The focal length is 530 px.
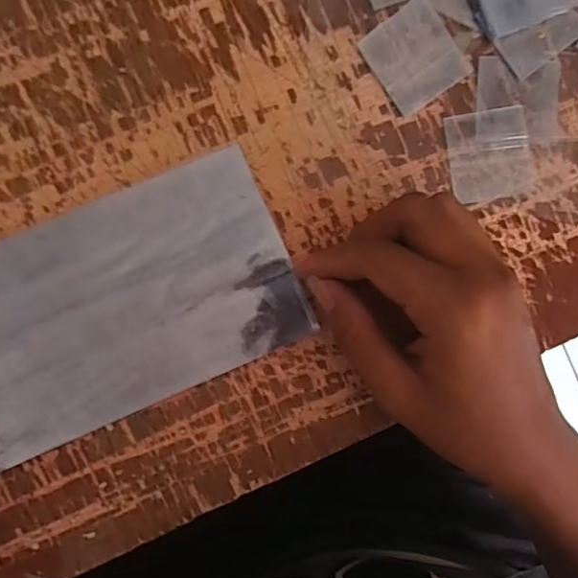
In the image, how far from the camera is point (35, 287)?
0.280m

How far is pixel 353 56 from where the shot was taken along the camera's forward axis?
289mm

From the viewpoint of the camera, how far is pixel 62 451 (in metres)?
0.281

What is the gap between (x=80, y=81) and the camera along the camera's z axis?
0.287 metres

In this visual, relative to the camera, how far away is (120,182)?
285 millimetres

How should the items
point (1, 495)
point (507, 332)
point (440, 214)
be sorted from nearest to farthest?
1. point (507, 332)
2. point (440, 214)
3. point (1, 495)

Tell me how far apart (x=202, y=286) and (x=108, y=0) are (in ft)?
0.502

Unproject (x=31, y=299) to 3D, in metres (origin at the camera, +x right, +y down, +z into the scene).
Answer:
(-0.130, 0.006, 0.280)

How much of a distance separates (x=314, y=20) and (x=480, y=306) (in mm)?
179

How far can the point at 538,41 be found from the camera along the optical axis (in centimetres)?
28.8

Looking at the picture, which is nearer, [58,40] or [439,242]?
[439,242]

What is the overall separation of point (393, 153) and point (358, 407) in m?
0.138

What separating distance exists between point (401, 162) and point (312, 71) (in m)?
0.067

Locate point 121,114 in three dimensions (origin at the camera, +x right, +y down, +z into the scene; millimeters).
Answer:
(-85, -89, 286)

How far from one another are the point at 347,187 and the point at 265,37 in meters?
0.088

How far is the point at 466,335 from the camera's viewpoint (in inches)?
8.39

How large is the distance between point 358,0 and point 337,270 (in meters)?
0.150

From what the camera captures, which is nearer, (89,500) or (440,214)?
(440,214)

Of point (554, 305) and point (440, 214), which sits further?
point (554, 305)

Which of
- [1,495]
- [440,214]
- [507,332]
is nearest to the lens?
[507,332]

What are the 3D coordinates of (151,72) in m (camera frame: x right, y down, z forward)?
(-0.069, -0.110, 0.287)

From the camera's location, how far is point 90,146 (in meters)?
0.286

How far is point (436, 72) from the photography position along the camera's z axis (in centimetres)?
28.8
